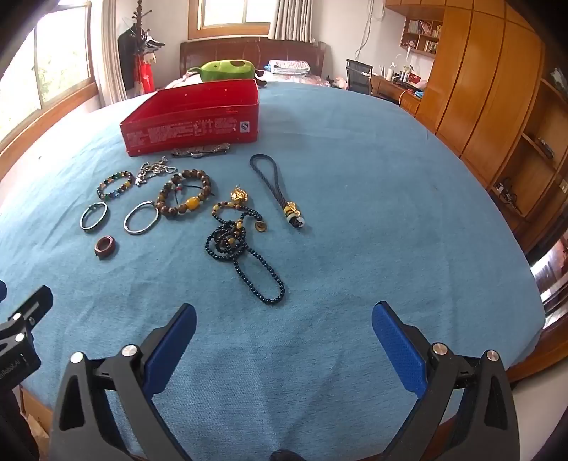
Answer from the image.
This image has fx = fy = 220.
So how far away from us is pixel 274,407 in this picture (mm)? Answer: About 129 millimeters
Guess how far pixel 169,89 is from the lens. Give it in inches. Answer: About 15 inches
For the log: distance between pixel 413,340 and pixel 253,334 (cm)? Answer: About 13 centimeters
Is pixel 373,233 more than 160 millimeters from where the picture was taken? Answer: Yes
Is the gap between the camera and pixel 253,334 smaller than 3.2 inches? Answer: No
